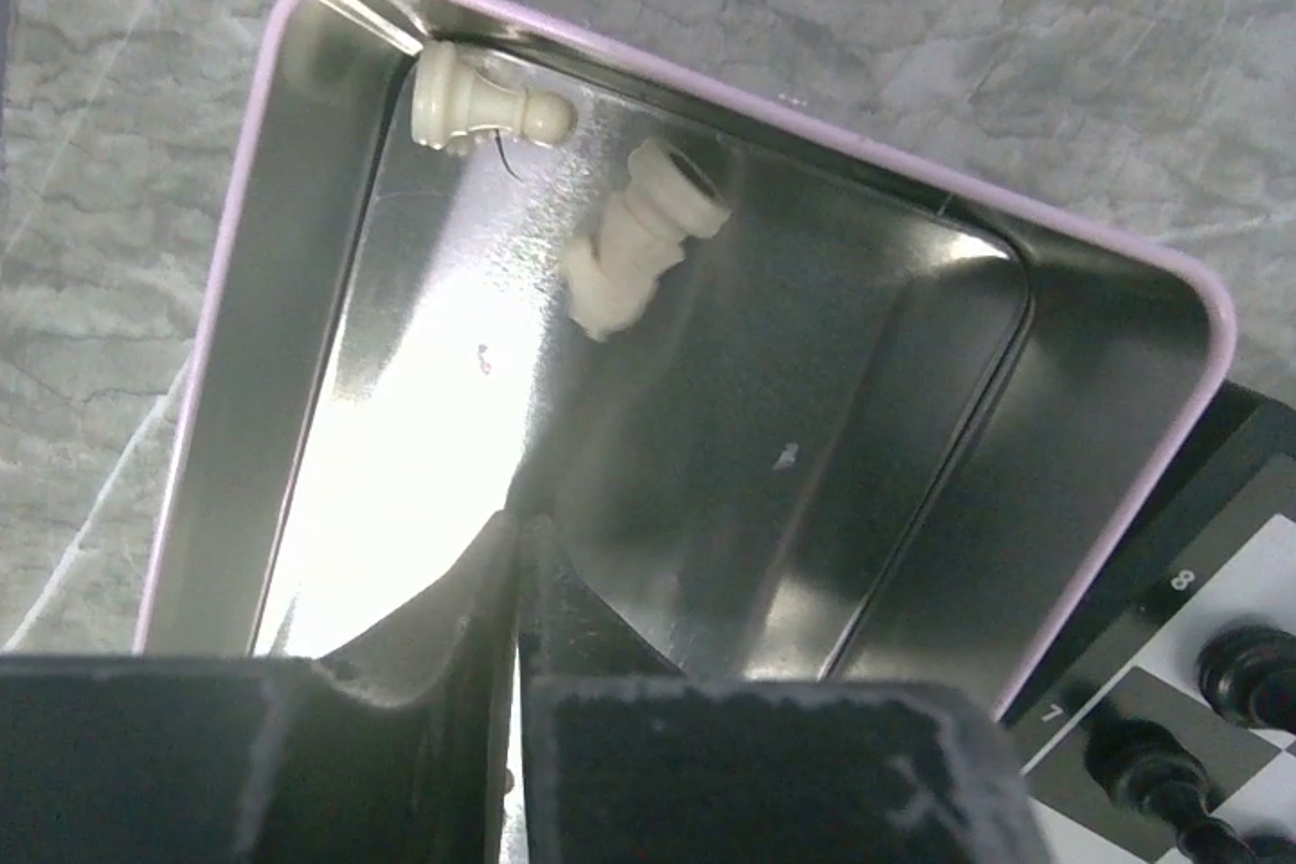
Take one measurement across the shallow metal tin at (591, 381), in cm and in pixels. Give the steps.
Real size: about 11.6 cm
Endpoints: (206, 302), (1144, 495)
Apparent size = sqrt((1144 - 206)^2 + (495 - 302)^2) = 958 px
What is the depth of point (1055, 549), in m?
0.101
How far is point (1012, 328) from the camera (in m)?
0.133
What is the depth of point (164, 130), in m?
0.140
